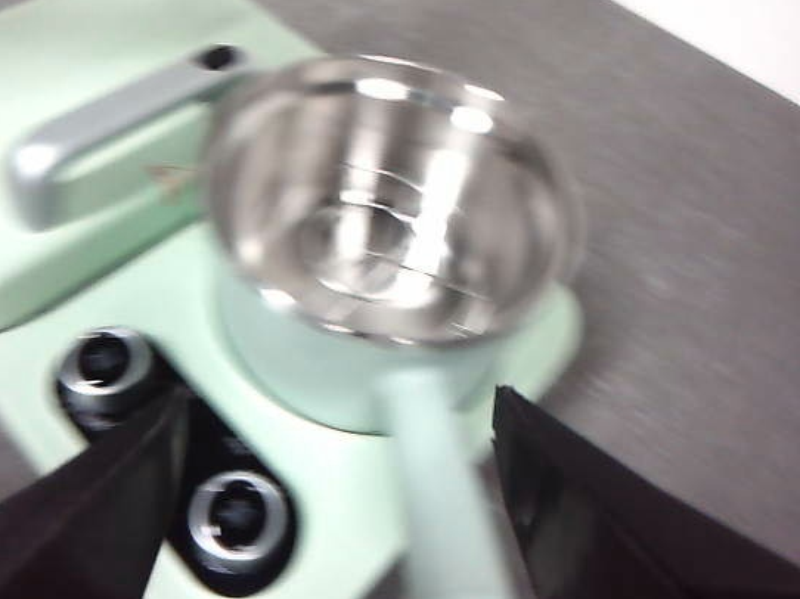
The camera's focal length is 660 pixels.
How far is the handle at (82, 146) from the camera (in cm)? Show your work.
True size ≈ 11.7 cm
Opposite edges: (13, 201), (210, 48)
Size in pixels = √((210 - 13)² + (201 - 48)²) = 249 px
Depth = focal length × true size / size in pixels = 660 × 11.7 / 249 = 31.0 cm
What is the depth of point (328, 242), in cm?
31.5
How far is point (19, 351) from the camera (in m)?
0.30
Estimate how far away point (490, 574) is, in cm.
20.7
